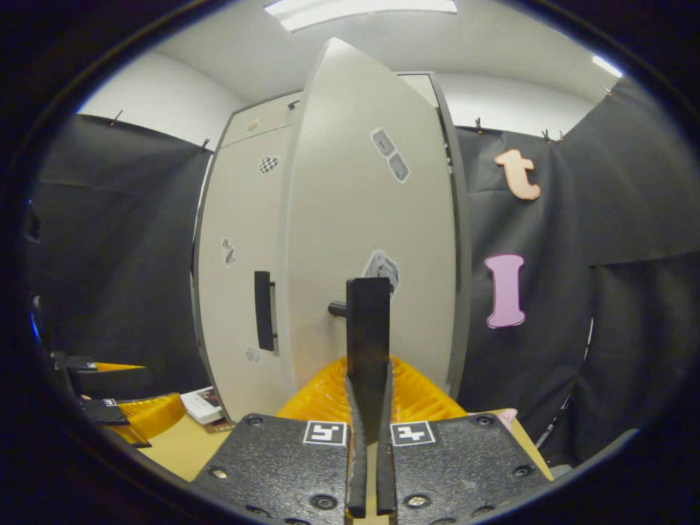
Operator: For this image, determine the depth of the surface at 292,203.
Robot: The camera is 0.157 metres from the surface at 292,203.
Operator: Checking: how far is the surface at 400,408 from my camera right now?
Robot: Maybe 0.083 metres.
Operator: What's the range from the camera to the surface at 473,385?
Robot: Depth: 0.456 metres.
Operator: From the camera's viewpoint, is the surface at 560,336 closer in than the surface at 346,238? True or false?
Robot: false
Operator: Camera distance of the surface at 291,234?
Robot: 0.156 metres.
Operator: Camera distance of the surface at 490,315?
Robot: Depth: 0.459 metres.
